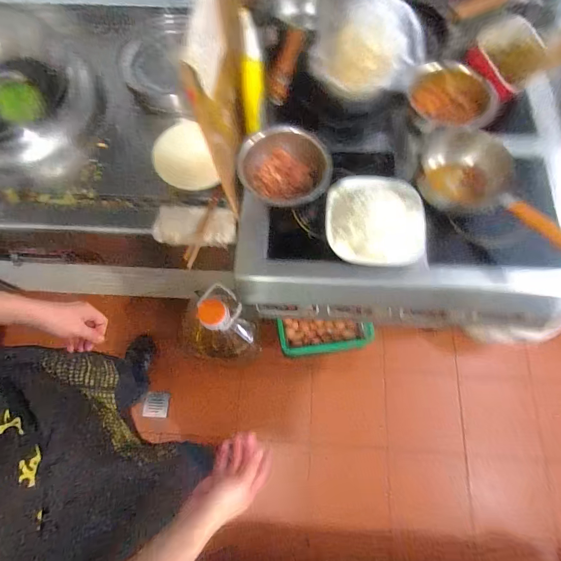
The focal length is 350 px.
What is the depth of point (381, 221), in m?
0.729
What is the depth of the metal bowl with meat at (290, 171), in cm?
79.1
